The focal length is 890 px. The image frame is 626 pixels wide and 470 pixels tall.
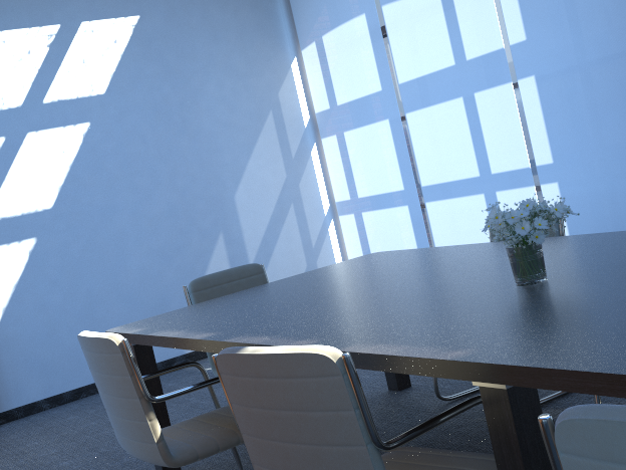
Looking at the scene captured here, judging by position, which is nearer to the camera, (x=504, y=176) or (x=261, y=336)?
(x=261, y=336)

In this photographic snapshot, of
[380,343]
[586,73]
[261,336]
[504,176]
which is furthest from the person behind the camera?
[504,176]

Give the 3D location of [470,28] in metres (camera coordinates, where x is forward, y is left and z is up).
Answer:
(6.65, -1.15, 1.52)

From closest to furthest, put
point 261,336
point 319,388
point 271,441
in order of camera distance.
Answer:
point 319,388, point 271,441, point 261,336

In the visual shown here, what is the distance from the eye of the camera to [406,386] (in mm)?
5346

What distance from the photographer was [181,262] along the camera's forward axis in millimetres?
7777

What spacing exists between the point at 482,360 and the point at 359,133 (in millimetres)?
5932

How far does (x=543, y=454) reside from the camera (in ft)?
7.59

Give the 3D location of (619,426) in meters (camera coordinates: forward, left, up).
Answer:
(1.28, -0.42, -0.27)

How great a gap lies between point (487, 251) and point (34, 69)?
176 inches

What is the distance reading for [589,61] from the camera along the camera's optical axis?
588 cm

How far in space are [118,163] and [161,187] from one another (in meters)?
0.43

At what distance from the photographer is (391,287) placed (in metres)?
3.81

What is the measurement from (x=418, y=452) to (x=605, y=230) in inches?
143

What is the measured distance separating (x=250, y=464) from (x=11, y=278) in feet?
11.0

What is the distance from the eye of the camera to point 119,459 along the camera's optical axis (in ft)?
16.8

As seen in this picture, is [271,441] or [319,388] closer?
[319,388]

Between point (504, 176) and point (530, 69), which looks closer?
point (530, 69)

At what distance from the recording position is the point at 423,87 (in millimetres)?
7203

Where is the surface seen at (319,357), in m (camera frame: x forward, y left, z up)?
(2.23, -0.02, -0.30)

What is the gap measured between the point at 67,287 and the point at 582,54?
4295 millimetres

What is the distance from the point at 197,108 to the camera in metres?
7.96

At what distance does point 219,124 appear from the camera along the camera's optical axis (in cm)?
807
